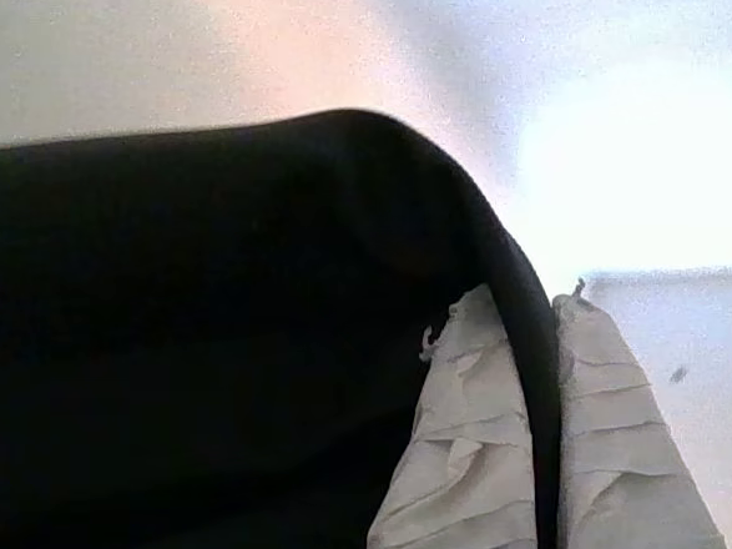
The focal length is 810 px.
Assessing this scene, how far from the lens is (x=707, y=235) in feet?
2.471

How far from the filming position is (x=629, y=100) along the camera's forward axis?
627mm

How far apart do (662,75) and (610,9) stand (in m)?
0.074

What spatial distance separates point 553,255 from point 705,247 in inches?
6.14

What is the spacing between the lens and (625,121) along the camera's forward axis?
2.128ft

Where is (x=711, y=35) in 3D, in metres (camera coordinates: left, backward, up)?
(-0.239, -0.551, 0.165)

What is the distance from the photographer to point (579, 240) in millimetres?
826

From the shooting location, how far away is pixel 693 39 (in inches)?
21.95

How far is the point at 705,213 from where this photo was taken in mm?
724

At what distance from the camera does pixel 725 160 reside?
2.160 feet

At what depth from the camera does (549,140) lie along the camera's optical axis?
0.694m

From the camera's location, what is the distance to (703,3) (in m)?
0.529

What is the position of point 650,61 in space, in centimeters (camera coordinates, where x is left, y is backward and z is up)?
(-20.8, -58.6, 15.5)

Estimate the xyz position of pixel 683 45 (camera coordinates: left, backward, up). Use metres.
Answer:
(-0.224, -0.564, 0.161)
